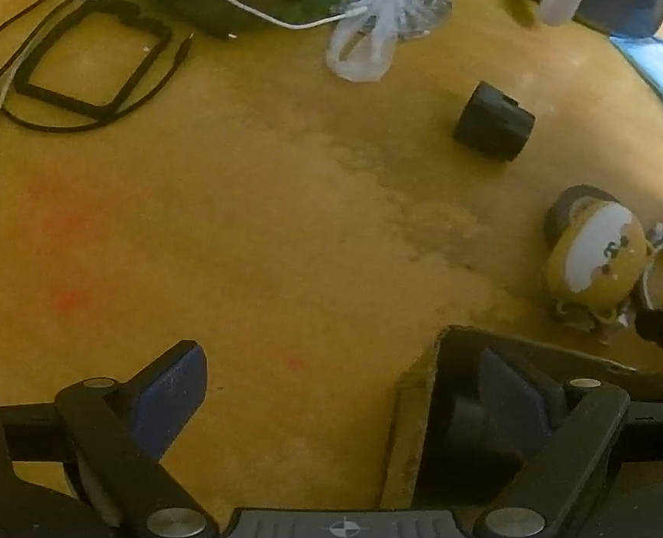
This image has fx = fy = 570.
Question: What's the camera depth reading for the point at column 492, row 165? [centimeters]
Answer: ~39.6 cm.

Question: Which of the point at column 594, row 58 or the point at column 440, row 319 is the shorter distance from the camera?
Answer: The point at column 440, row 319.

Question: Where along the depth axis is the point at column 393, row 69, counting from the camera? [centimeters]
Answer: ~42.5 cm.

Question: How much distance lies between the point at column 393, row 69 and the point at column 492, row 165, point to point? [centimeters]
Answer: ~10.9 cm.

Question: The point at column 553, row 286 closer than 16 cm to the lens? Answer yes or no.
Answer: No.

Question: Quick one: depth of the point at column 83, row 411? [centimeters]
Answer: ~9.4 cm.

Question: what's the real distance the point at column 83, row 411 to the point at column 594, row 58
[centimeters]
Answer: ~55.8 cm.

